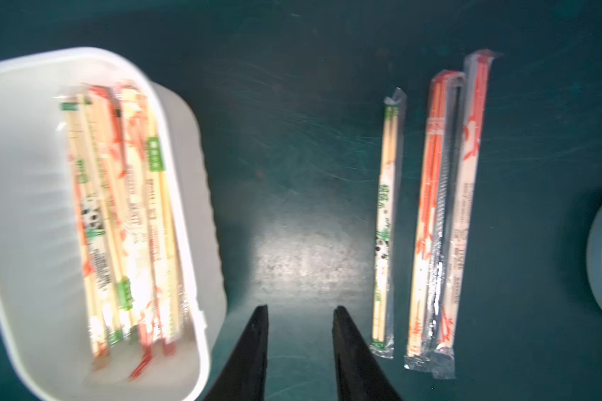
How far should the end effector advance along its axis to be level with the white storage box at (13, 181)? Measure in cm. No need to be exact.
About 11cm

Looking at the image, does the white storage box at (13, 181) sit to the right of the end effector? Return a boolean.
False

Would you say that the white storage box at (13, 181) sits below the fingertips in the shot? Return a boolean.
False

